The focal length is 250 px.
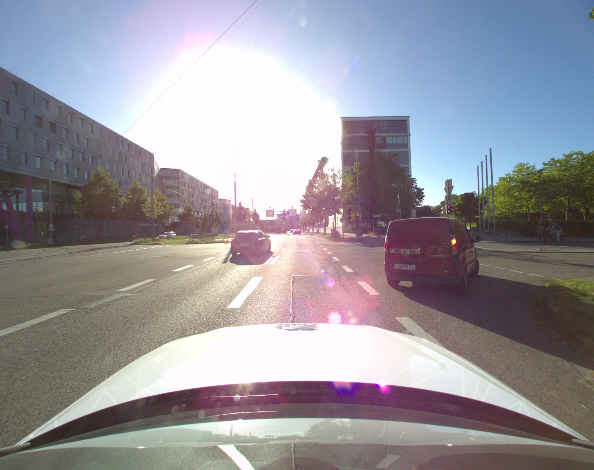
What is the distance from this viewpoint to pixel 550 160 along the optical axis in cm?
3798

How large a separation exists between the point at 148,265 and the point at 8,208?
54619 mm

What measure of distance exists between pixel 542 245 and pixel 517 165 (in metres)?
46.1

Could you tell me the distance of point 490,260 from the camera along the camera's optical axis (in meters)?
11.4

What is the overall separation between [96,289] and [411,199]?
154 ft

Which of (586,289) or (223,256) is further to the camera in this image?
(223,256)

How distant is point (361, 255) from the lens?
1367cm

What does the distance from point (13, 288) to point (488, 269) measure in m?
14.6

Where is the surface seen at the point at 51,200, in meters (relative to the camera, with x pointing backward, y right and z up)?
(-49.95, -49.19, 6.77)

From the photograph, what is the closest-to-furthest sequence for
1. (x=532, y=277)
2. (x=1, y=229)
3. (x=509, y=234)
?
1. (x=532, y=277)
2. (x=509, y=234)
3. (x=1, y=229)

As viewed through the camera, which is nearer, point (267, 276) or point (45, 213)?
point (267, 276)

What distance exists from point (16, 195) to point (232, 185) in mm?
44081

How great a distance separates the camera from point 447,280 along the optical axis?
540 cm

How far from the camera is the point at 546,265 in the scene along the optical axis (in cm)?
992

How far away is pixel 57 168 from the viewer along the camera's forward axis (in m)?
48.8

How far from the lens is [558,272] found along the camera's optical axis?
8361 millimetres

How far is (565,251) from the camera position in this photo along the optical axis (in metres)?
14.3

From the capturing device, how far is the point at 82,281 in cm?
772

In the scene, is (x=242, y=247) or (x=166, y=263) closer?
(x=166, y=263)

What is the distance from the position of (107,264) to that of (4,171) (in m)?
48.7

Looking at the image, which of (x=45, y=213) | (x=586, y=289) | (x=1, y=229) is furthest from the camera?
(x=45, y=213)

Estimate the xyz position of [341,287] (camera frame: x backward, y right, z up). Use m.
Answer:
(-6.73, 1.15, -1.35)

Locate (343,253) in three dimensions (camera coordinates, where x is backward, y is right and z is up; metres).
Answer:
(-15.11, 2.71, -1.07)
